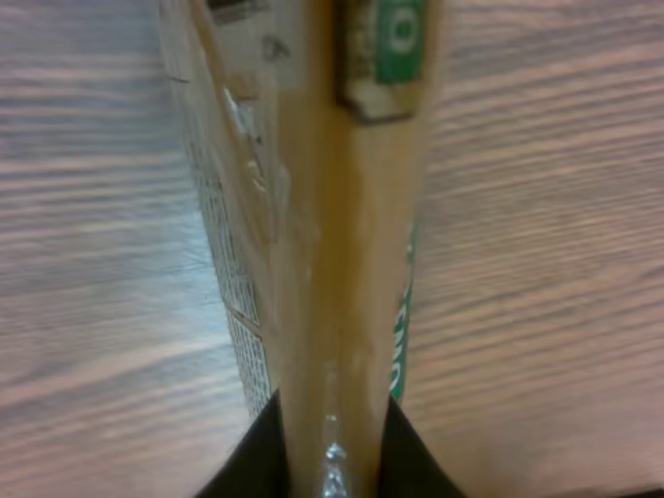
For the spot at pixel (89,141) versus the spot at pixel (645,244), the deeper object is the spot at pixel (645,244).
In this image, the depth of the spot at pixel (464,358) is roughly 189 millimeters.
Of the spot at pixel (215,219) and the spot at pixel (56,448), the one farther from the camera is the spot at pixel (56,448).
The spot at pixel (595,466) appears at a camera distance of 266 millimeters.
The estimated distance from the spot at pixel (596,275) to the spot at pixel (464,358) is 62 millimeters.
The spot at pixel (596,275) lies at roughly 174 millimeters from the camera.
